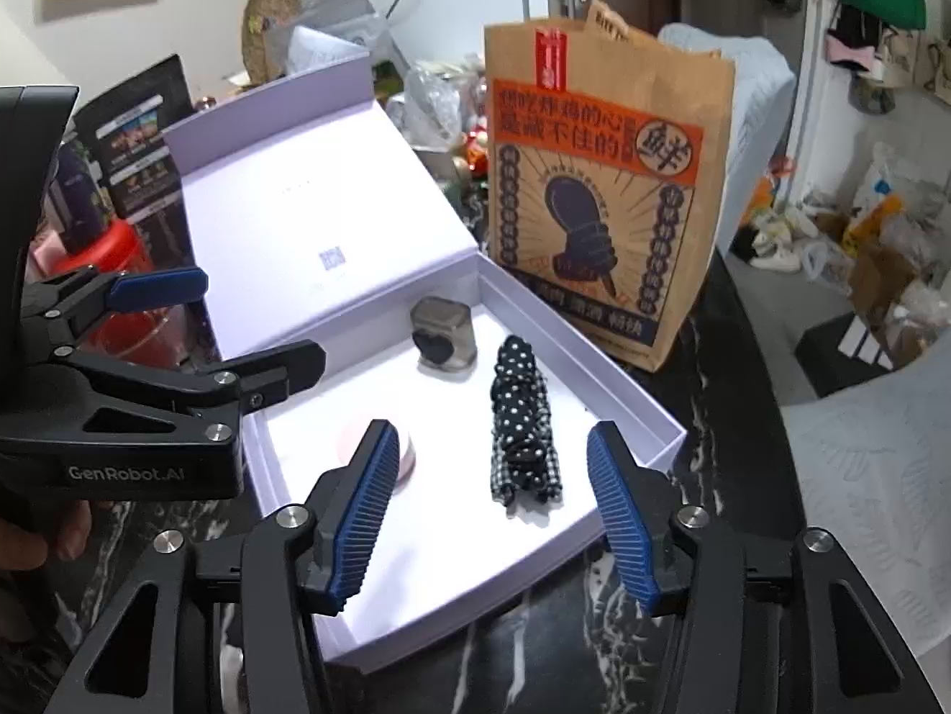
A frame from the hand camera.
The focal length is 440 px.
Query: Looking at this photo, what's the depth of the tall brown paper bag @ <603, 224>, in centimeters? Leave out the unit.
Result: 28.0
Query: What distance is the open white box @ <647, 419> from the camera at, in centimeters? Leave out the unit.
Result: 24.8
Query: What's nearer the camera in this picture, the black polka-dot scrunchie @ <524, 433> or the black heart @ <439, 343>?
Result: black polka-dot scrunchie
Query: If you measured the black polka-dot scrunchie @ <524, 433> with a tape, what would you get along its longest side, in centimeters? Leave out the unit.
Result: 10.8
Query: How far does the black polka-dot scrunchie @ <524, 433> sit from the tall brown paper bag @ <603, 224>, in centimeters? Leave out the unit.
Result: 14.2
